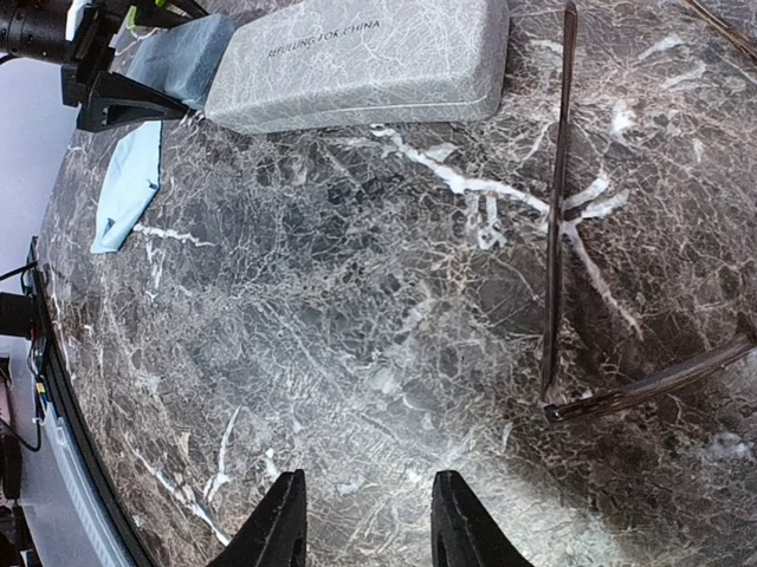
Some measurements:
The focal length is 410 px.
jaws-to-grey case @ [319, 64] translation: 2.1cm left, 10.5cm up, 12.1cm forward
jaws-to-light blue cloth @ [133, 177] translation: 21.3cm left, 3.8cm up, 26.4cm forward
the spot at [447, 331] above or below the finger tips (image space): above
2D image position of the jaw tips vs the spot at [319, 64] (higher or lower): lower
